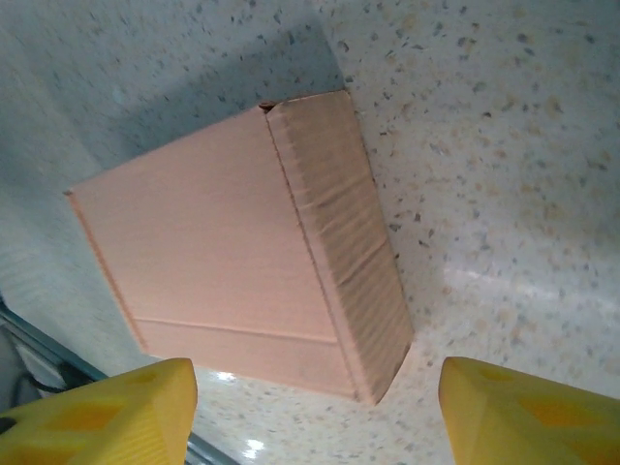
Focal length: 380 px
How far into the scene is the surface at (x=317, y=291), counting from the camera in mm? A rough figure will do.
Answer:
119 mm
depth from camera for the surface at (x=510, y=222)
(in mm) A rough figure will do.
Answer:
118 mm
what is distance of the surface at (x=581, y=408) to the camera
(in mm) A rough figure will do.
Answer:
66 mm
